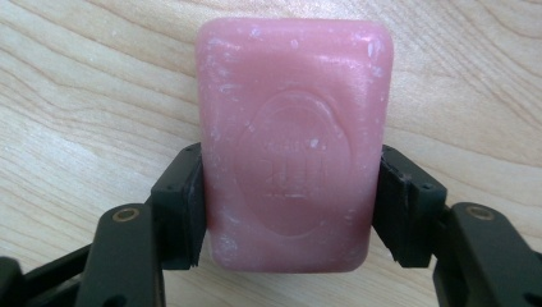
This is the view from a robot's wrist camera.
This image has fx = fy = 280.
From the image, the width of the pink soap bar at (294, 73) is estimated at 47 mm.
